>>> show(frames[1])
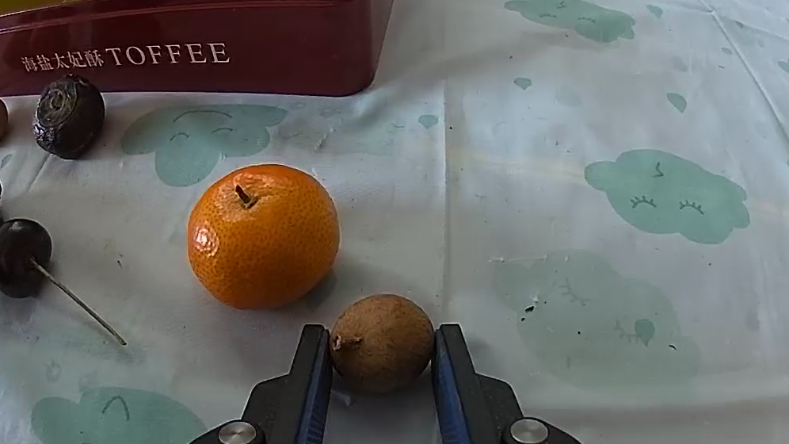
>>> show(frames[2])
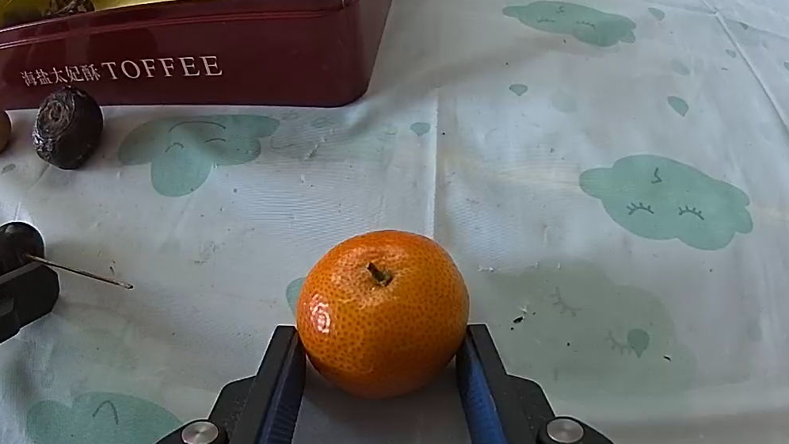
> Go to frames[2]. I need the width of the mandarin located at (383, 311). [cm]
roughly 4.1 cm
